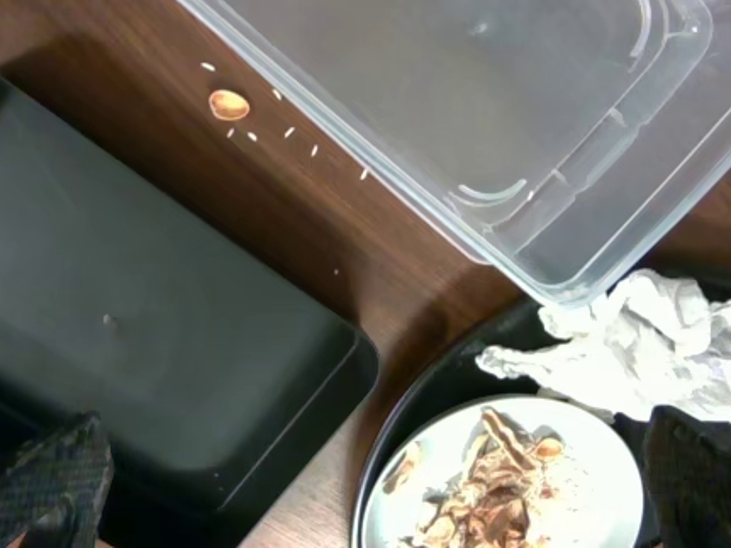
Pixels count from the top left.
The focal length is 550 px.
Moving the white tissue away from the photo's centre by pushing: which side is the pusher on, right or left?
Left.

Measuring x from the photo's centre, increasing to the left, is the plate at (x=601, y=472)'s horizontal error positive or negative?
Negative.

